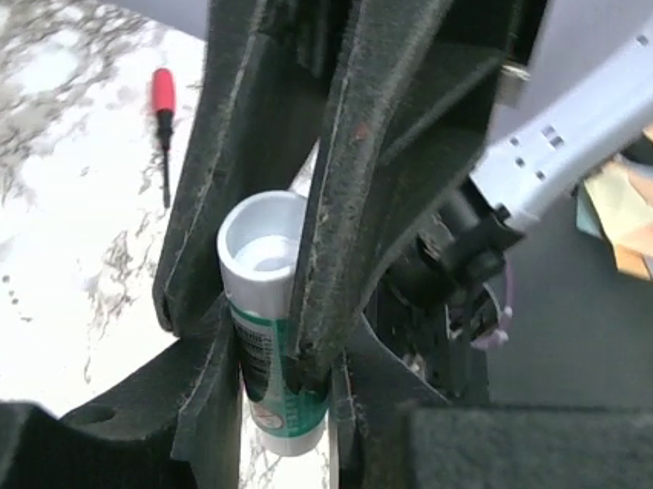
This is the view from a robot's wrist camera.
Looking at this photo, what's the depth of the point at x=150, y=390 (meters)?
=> I'd estimate 0.084 m.
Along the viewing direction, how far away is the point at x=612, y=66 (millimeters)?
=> Roughly 425 mm.
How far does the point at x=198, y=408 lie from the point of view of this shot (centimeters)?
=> Looks like 7.7 cm.
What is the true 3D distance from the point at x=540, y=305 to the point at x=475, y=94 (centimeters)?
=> Roughly 57.0 cm.
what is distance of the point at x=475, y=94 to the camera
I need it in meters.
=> I'd say 0.131 m.
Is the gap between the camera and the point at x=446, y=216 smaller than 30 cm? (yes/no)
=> No
